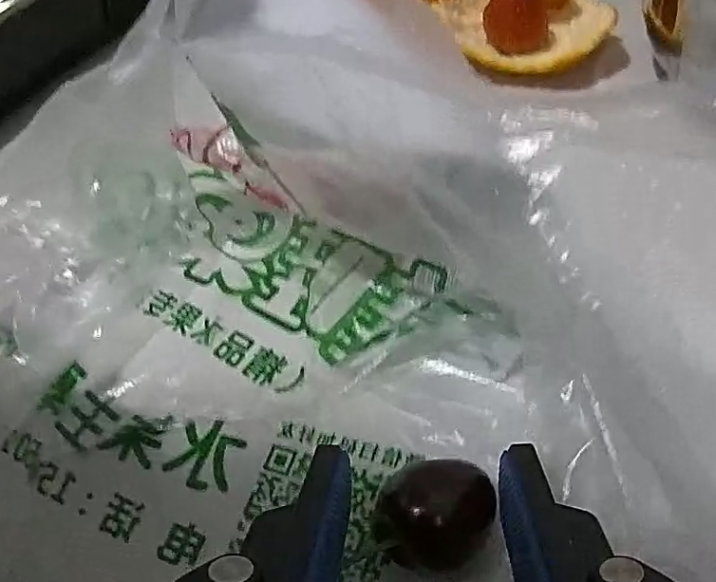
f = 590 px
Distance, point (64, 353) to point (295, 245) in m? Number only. 0.094
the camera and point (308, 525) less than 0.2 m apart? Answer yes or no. yes
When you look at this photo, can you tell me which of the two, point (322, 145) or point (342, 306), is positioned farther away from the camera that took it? point (342, 306)
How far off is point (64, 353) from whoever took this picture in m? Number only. 0.192
